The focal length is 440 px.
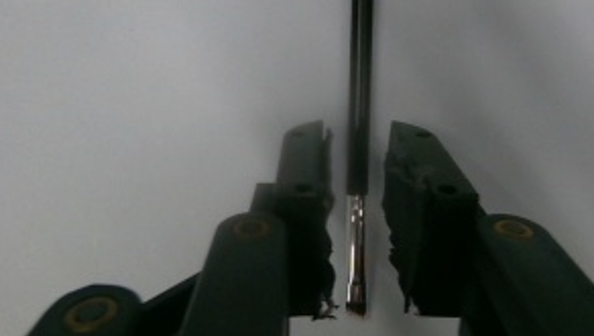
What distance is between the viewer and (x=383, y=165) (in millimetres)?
120

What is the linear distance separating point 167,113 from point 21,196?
48 millimetres

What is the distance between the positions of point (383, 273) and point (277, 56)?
0.068 metres

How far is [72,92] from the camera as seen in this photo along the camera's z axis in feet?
0.397

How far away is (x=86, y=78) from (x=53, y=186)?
0.104 ft

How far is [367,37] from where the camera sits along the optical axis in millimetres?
116

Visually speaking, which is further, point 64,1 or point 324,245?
point 64,1

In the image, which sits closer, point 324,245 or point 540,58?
point 324,245

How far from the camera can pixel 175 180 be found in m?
0.124

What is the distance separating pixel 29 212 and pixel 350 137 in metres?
0.092

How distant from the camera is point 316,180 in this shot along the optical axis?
0.268 feet

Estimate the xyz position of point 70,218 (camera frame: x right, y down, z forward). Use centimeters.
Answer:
(-6.4, 1.4, 12.7)

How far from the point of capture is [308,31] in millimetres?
117

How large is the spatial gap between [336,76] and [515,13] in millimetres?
51

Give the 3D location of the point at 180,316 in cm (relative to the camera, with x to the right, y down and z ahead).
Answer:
(-1.8, 2.3, 7.0)

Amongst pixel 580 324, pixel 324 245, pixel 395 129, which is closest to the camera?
pixel 580 324

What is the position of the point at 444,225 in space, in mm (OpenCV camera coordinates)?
(25, 9, 74)

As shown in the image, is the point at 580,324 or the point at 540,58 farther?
the point at 540,58

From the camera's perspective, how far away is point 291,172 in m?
0.084

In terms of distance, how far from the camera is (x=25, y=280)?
130 mm

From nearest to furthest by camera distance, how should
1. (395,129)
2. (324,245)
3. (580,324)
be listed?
(580,324)
(324,245)
(395,129)

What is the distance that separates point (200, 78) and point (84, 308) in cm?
7.3

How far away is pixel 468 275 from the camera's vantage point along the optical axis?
7.5cm
